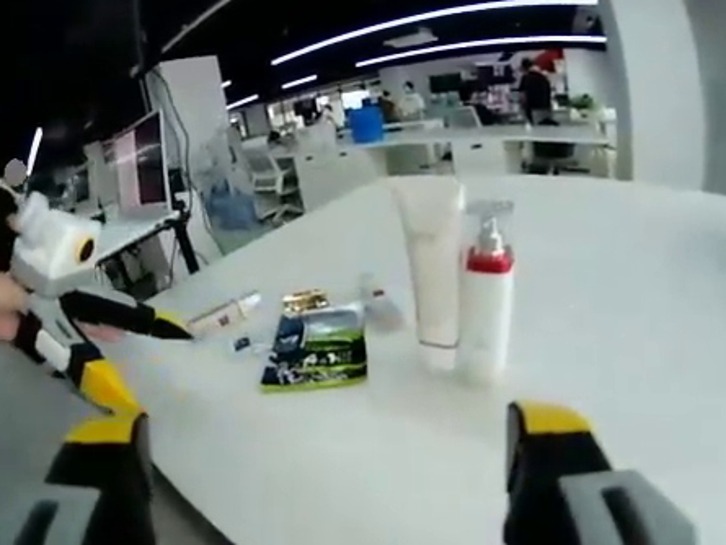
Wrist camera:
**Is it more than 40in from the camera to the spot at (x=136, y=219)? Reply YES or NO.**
NO.

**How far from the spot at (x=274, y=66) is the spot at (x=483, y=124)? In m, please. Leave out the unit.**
3.761

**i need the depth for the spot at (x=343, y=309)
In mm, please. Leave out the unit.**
466

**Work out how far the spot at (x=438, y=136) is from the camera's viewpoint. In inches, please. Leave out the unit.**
104.8

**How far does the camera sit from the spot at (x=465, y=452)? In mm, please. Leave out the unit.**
237

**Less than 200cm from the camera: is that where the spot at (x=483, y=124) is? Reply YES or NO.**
NO.

